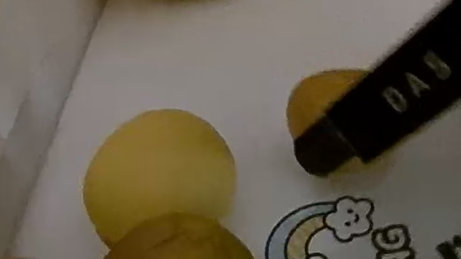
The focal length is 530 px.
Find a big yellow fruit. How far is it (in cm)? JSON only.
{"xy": [165, 161], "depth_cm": 18.4}
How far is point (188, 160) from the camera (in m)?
0.19
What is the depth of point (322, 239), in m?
0.20
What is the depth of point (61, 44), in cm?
34.1
